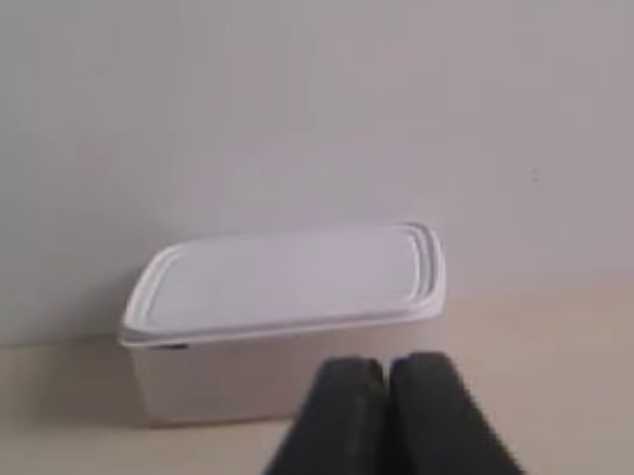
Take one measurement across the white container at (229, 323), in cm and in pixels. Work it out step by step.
Physical span ≈ 18.2 cm
Edges: (118, 338), (442, 310)
Span in pixels = √((442 − 118)² + (338 − 310)²) = 325 px
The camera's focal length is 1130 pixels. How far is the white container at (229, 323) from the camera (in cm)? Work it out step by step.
Depth = focal length × physical span / span in pixels = 1130 × 18.2 / 325 = 63.3 cm
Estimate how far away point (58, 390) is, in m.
0.713
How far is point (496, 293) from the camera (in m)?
0.767
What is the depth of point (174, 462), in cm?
62.2
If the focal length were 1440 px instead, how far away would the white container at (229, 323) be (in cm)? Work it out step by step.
Depth = focal length × physical span / span in pixels = 1440 × 18.2 / 325 = 80.6 cm
